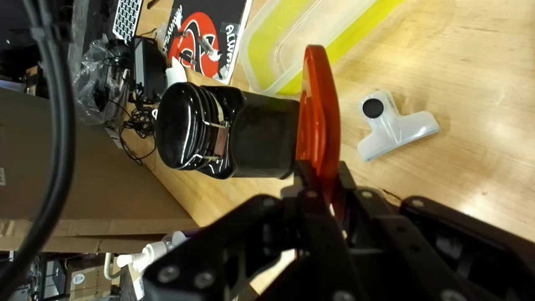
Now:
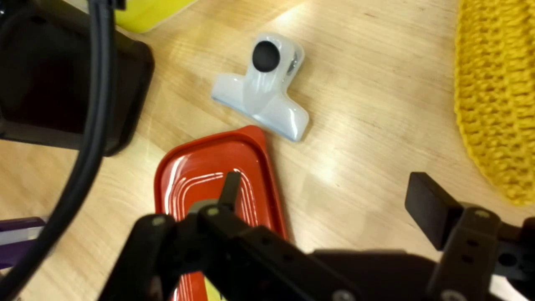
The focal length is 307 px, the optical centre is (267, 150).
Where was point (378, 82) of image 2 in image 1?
[480, 111]
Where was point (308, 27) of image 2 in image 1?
[416, 75]
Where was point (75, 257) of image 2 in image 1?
hidden
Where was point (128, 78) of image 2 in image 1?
[291, 128]
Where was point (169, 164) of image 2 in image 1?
hidden
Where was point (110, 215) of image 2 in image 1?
hidden
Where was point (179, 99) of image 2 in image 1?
hidden
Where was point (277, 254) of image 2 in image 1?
on the gripper
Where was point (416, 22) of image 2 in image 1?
[508, 61]
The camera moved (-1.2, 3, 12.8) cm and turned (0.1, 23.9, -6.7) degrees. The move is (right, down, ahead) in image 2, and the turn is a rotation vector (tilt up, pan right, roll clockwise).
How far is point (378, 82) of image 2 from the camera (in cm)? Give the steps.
Same point in image 1: (480, 111)
Lens distortion: small
Without the rotation = (480, 111) rotated by (-0.1, -23.9, 6.7) degrees = (328, 132)
Shift in x = 328 − 378 = -50 px
Pixels from centre = 328 − 267 = 61 px
Depth = (focal length × move right − pixels from centre × move ahead) / shift = (307 × (-1.2) − 61 × 12.8) / (-50) = (-368.4 − 780.8) / (-50) = -1149.2 / (-50) = 23.0 cm
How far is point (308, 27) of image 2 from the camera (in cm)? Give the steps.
Same point in image 1: (416, 75)
Lens distortion: small
Without the rotation = (416, 75) rotated by (-0.1, -23.9, 6.7) degrees = (285, 92)
Shift in y = 92 − 27 = 65 px
Pixels from centre = 92 − 150 = -58 px
Depth = (focal length × move down − pixels from centre × move ahead) / shift = (307 × 3 − (-58) × 12.8) / 65 = (921 − (-742.4)) / 65 = 1663.4 / 65 = 25.6 cm
